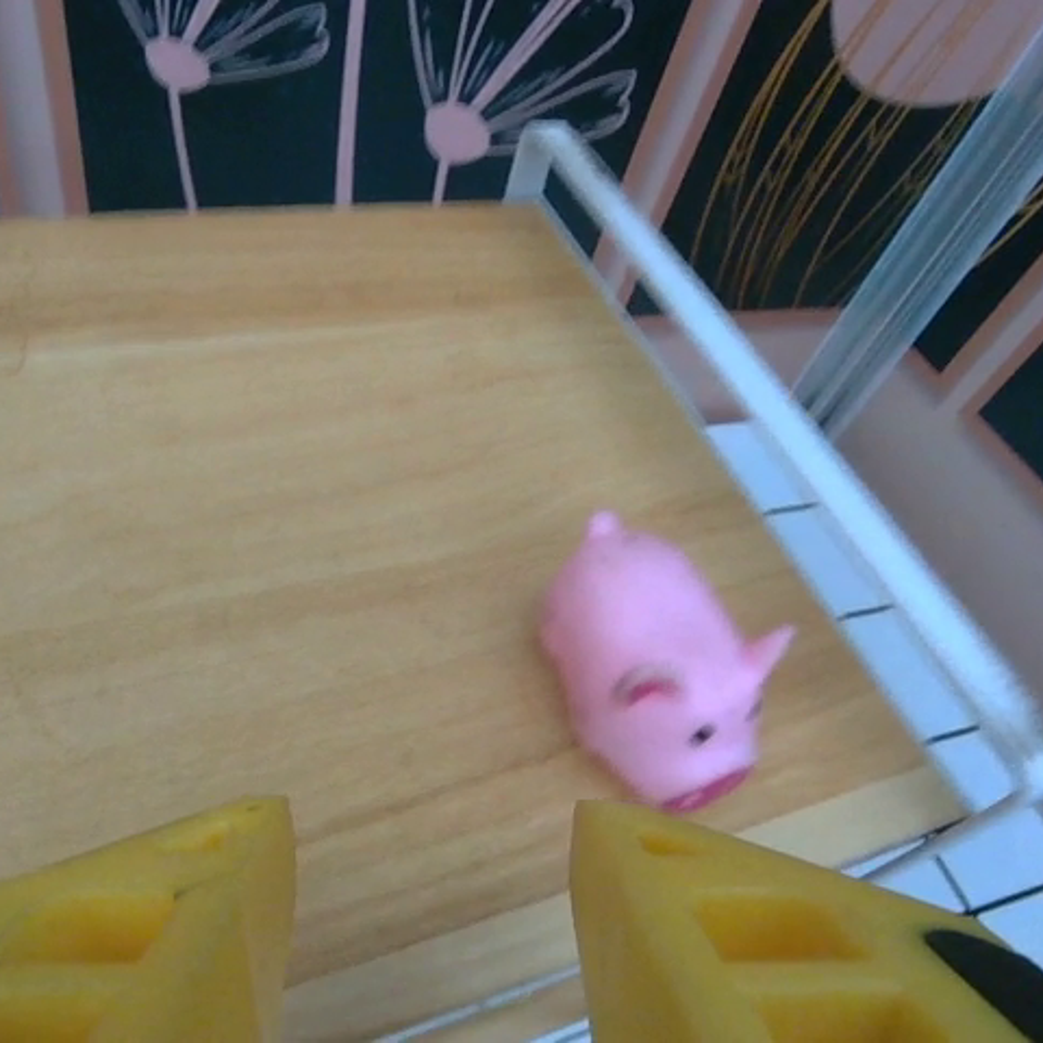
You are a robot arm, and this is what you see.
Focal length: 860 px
How wide is the pink pig toy from the gripper's point of view?
A) 1.0 inches
B) 1.6 inches
C) 0.6 inches
Answer:
B
What is the depth value of the pink pig toy?
A) 9.4 inches
B) 5.2 inches
Answer:
B
